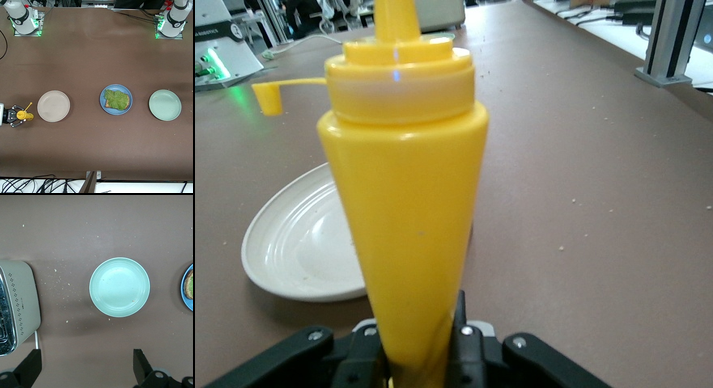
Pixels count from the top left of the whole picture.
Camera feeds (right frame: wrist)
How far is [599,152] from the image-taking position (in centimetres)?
32.4

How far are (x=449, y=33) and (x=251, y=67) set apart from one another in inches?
24.31

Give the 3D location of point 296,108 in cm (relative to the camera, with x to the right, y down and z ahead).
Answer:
(-31.5, -17.3, 61.4)

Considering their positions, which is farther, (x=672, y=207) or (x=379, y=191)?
(x=672, y=207)

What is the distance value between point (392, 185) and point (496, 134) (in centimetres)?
34.0

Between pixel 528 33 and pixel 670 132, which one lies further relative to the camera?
pixel 528 33

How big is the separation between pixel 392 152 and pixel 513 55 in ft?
2.28

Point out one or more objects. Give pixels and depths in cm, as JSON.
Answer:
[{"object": "off-white plate", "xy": [308, 238], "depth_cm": 26.9}, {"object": "bottle", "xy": [407, 226], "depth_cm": 7.3}]

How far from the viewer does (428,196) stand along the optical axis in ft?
0.23

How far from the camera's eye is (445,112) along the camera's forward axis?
0.07 metres

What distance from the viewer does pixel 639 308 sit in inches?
7.18

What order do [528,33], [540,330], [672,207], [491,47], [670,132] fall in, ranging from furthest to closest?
[528,33]
[491,47]
[670,132]
[672,207]
[540,330]

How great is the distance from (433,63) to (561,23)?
99.0 centimetres

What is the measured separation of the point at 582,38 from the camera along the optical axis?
2.325 ft

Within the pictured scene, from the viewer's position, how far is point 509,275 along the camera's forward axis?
8.50 inches

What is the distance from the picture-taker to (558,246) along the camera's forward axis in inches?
9.10

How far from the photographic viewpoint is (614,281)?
0.20 meters

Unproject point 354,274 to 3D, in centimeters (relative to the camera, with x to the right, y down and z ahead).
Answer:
(-7.3, 5.7, 22.4)
